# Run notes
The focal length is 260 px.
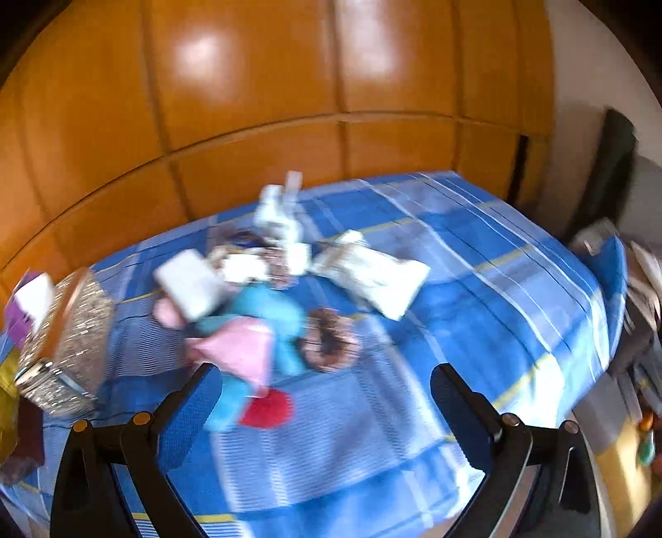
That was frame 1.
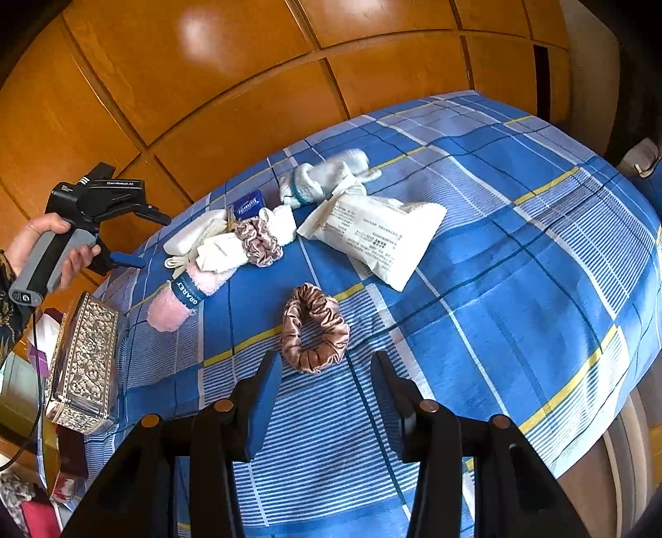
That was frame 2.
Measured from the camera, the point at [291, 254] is 10in away.
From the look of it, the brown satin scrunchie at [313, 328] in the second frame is 8in from the camera.
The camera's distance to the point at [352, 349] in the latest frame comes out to 7in.
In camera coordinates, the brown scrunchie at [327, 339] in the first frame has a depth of 10in.
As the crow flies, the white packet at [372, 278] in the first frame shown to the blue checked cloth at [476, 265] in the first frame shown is 7in.
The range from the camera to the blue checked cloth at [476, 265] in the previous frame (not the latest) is 13in.
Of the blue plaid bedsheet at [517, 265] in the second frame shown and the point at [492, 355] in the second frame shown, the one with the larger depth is the blue plaid bedsheet at [517, 265] in the second frame shown.
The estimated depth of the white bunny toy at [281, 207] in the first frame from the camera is 12in.
